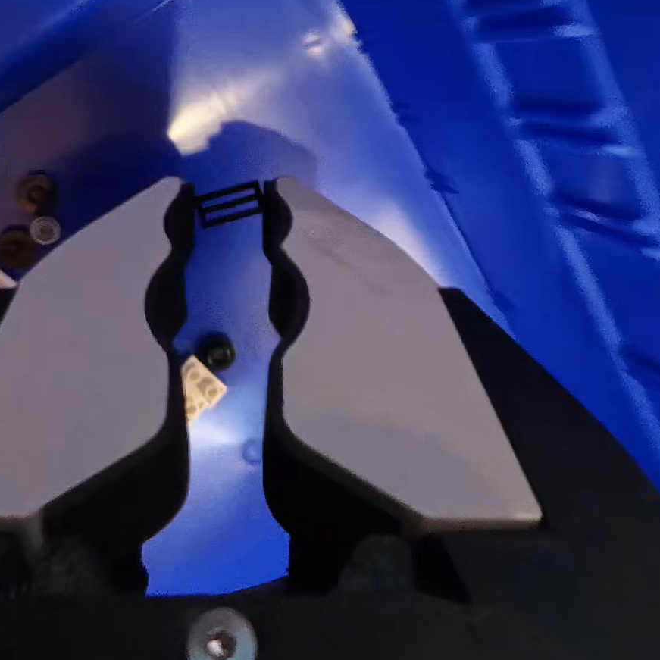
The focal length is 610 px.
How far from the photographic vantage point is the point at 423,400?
3.21 inches

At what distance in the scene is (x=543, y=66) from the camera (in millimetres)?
111

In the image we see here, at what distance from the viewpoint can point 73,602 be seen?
0.055 m

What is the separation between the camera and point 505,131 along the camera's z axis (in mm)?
133

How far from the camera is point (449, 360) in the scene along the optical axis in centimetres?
8.8
